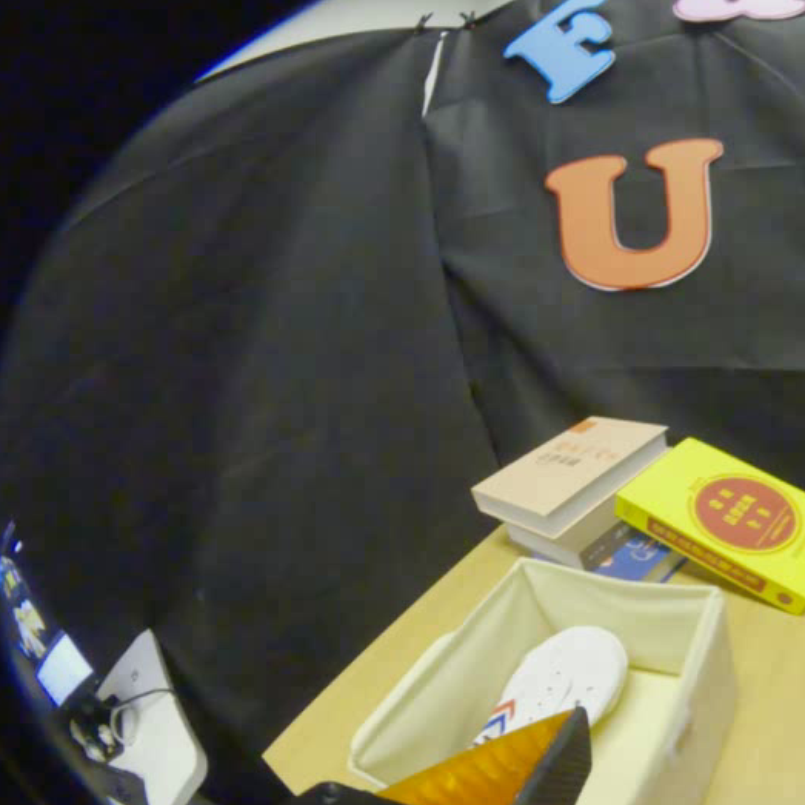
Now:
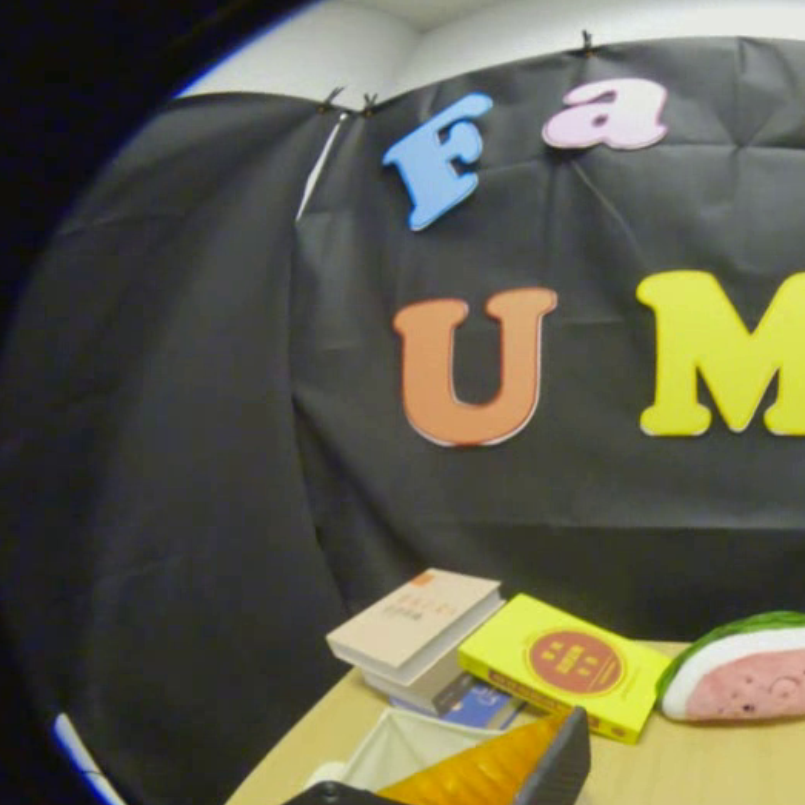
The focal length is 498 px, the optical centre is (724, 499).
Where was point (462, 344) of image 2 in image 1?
[623, 193]
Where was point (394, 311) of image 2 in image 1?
[546, 173]
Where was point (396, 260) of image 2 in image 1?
[540, 131]
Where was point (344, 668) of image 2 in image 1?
[488, 526]
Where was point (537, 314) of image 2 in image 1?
[703, 161]
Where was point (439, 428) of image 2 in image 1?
[602, 275]
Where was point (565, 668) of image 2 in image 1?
[733, 519]
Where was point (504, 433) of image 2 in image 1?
[674, 275]
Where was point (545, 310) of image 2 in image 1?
[711, 157]
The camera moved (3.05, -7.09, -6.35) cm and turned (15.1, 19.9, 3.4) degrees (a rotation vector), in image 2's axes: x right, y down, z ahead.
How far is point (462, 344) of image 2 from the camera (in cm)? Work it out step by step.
Same point in image 1: (623, 193)
Lens distortion: too large to triangulate
Estimated depth ~ 77.3 cm
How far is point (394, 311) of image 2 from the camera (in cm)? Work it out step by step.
Same point in image 1: (546, 173)
Lens distortion: too large to triangulate
Estimated depth ~ 75.6 cm
